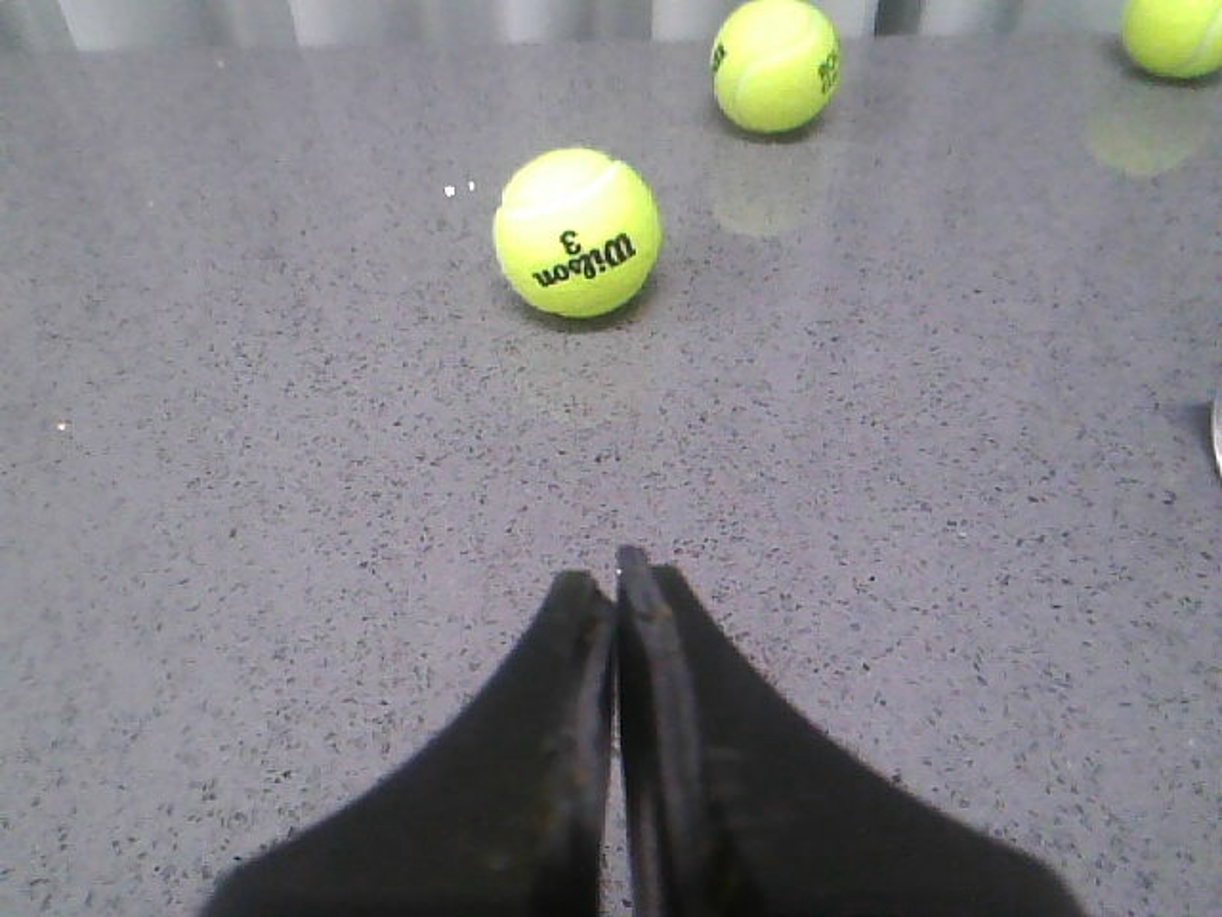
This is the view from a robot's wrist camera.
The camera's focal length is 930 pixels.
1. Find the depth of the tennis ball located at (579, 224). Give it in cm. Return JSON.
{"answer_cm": 36.0}
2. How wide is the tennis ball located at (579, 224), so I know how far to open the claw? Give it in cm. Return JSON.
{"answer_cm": 6.8}
